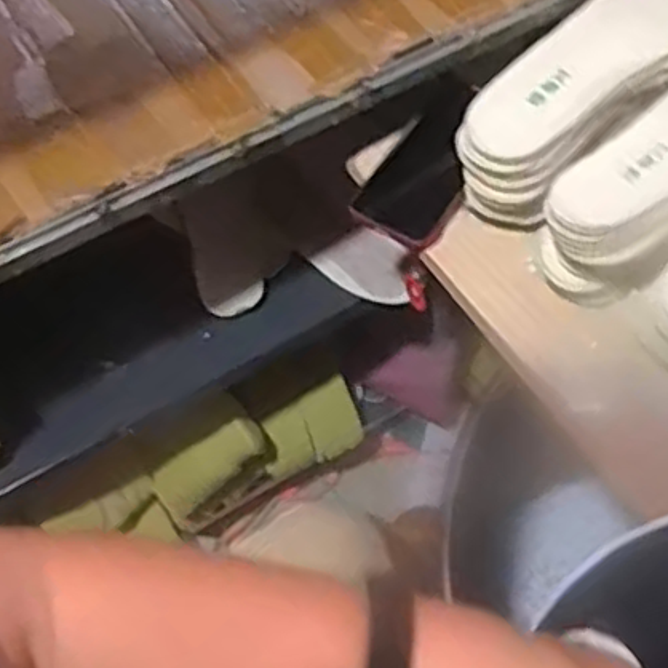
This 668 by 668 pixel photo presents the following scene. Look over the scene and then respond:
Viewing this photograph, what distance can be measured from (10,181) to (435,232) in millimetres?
319

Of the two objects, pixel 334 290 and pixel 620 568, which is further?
pixel 334 290

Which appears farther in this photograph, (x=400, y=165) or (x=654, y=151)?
(x=400, y=165)

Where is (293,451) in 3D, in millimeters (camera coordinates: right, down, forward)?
(-52, 149, 1163)

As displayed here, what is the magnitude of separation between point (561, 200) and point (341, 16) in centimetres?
23.6

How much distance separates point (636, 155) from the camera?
64.3cm

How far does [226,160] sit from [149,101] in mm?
73

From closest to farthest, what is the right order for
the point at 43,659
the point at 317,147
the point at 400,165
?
1. the point at 43,659
2. the point at 400,165
3. the point at 317,147

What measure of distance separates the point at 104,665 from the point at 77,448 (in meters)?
0.565

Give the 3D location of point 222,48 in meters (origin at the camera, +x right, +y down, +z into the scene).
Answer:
(-0.085, -0.218, 0.718)

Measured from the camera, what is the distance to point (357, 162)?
777mm

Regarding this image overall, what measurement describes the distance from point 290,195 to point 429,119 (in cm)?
18.1

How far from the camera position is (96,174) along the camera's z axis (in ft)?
2.158

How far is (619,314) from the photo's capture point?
69.5 cm

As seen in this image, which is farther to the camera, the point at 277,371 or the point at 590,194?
the point at 277,371

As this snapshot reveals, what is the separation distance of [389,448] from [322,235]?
0.459 meters

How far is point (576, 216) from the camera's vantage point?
0.634 metres

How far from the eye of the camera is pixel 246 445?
3.425 feet

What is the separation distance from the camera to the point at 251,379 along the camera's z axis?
958 millimetres

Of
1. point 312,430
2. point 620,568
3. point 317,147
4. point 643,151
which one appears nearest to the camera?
point 620,568

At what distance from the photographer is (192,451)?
1.033 meters

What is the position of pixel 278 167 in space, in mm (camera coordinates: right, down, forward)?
(-55, -167, 931)

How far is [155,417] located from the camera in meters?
0.927
